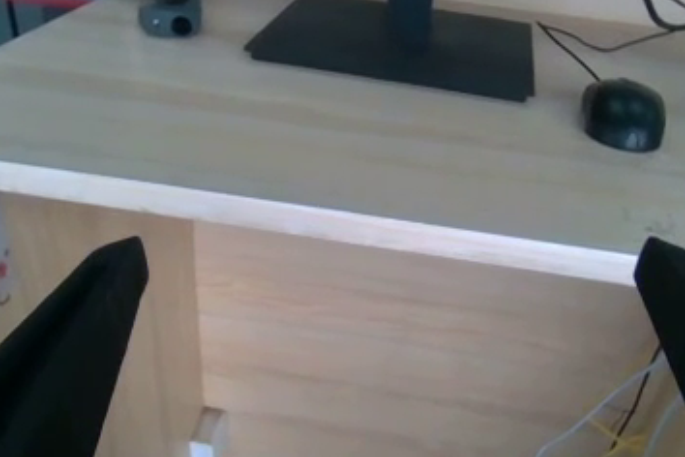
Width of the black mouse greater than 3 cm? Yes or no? yes
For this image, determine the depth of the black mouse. 42.3 cm
